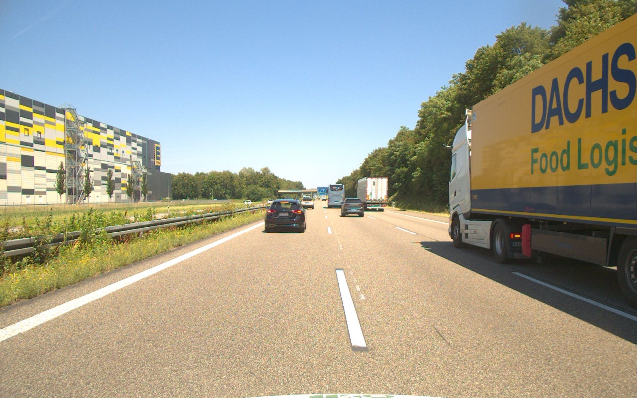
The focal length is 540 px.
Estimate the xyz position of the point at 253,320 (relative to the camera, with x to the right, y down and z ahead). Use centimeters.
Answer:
(-88, 149, 669)

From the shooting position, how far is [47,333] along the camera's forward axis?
5982 millimetres

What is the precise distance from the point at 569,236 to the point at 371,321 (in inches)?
191

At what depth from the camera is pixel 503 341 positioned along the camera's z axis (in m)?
5.77

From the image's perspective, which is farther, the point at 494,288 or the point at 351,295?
the point at 494,288

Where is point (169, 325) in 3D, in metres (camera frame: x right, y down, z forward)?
(-1.86, 1.48, 6.43)

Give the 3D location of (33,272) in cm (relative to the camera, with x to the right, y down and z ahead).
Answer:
(-512, 130, 946)

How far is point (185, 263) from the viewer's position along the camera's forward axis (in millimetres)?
12300

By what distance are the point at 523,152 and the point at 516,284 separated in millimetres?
3232

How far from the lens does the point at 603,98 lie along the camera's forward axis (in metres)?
8.36

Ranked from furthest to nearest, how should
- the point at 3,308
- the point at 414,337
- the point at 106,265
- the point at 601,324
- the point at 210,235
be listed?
the point at 210,235, the point at 106,265, the point at 3,308, the point at 601,324, the point at 414,337

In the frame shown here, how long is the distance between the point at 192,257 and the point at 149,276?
349 centimetres

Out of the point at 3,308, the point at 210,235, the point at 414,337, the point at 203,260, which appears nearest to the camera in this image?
the point at 414,337

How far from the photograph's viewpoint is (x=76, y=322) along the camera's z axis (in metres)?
6.56

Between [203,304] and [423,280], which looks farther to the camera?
[423,280]

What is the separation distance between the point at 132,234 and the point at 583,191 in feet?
44.6

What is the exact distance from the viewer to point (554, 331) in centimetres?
616

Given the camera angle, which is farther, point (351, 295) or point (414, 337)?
point (351, 295)

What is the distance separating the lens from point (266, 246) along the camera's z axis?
1687 centimetres

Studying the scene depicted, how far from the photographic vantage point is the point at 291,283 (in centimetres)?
960

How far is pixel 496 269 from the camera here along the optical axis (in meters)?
11.6

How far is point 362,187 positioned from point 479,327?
56633 mm

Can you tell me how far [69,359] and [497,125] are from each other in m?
11.0
